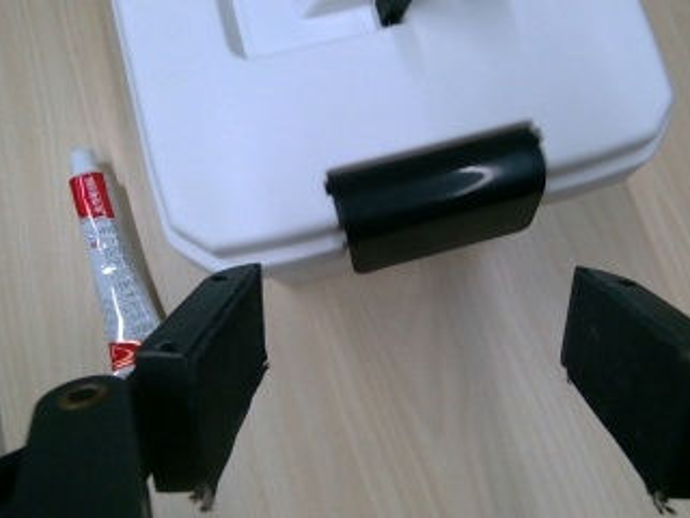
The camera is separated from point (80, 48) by 31.6 cm.
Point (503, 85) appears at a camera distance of 15.0 cm.
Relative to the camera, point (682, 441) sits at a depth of 6.6 cm.
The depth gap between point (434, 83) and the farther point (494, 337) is 13.0 cm.
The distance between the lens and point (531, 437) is 27.1 cm.
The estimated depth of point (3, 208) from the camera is 29.7 cm.
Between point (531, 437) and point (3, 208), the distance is 34.9 cm.
